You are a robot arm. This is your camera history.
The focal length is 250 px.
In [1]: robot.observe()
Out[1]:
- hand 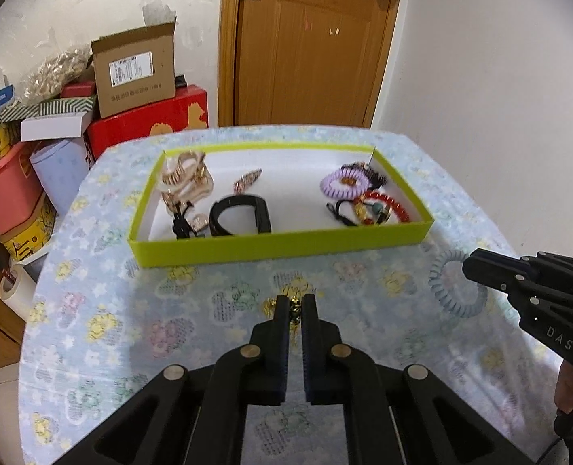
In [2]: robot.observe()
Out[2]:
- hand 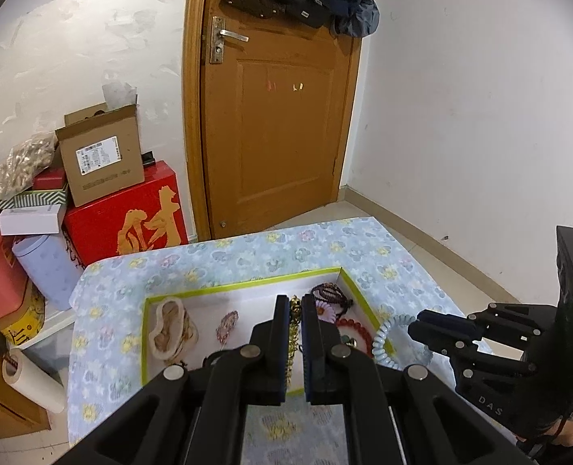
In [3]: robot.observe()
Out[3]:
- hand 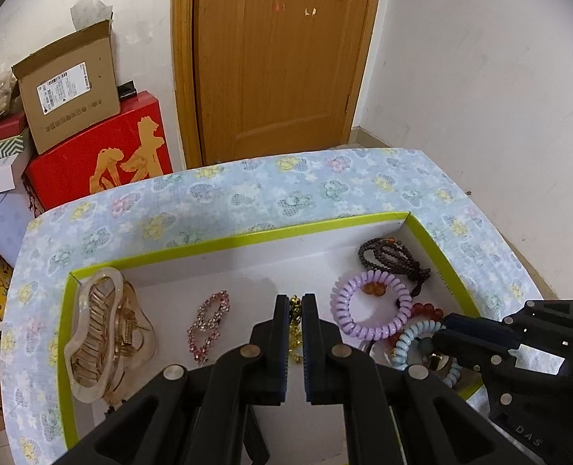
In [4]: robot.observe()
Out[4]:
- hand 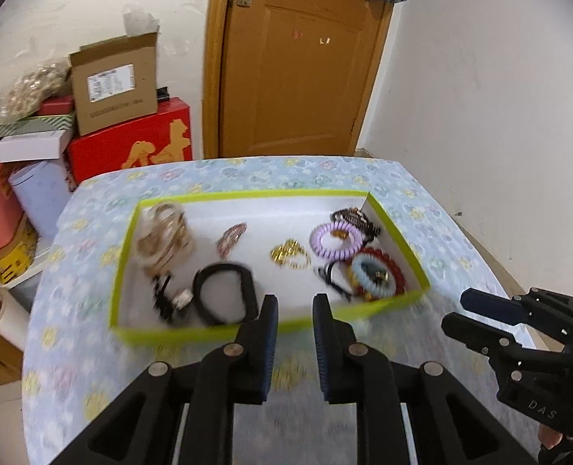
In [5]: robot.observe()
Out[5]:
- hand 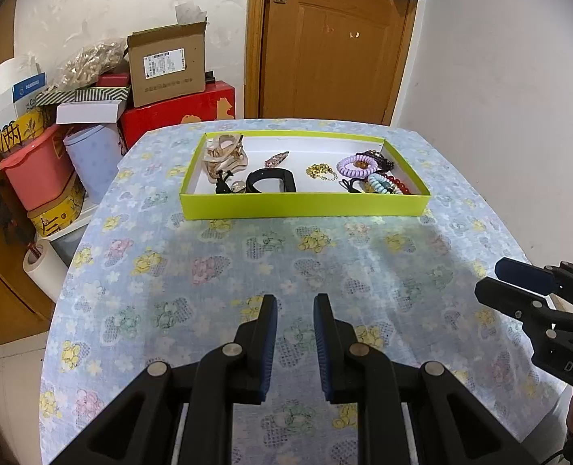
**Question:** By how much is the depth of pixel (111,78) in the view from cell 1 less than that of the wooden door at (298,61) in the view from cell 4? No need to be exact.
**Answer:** 37 cm

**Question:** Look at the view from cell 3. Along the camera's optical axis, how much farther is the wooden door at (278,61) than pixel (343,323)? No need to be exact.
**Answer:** 59 cm

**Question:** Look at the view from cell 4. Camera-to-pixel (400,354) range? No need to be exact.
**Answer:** 19 cm

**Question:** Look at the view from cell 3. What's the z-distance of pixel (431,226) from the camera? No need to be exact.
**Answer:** 23 cm

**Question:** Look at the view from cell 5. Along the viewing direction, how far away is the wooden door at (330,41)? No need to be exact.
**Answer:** 84 cm

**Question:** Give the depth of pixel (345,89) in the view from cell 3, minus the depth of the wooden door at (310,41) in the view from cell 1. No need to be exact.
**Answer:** 25 cm

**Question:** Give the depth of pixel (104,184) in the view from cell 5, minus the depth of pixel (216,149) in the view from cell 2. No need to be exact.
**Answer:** -28 cm

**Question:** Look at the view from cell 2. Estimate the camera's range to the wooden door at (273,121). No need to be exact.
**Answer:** 99 cm

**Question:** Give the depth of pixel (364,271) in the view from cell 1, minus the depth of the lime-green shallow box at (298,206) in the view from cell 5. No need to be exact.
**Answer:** -4 cm

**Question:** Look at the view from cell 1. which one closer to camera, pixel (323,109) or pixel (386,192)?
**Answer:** pixel (386,192)

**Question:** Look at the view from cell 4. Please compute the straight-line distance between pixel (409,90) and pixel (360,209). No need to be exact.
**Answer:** 116 cm

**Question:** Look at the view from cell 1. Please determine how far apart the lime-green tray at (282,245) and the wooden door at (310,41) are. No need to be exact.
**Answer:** 102 cm

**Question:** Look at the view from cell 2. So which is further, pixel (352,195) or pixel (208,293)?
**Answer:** pixel (352,195)

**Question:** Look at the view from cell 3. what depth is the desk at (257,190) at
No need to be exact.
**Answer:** 24 cm

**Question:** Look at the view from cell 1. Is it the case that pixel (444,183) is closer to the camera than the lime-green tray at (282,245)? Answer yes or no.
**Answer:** no

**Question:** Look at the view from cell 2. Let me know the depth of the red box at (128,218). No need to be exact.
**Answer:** 66 cm

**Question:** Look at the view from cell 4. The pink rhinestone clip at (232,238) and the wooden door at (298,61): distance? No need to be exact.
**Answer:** 92 cm

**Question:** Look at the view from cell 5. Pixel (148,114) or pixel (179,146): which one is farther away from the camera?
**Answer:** pixel (148,114)

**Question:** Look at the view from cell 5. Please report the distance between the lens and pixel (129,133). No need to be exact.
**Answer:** 64 cm

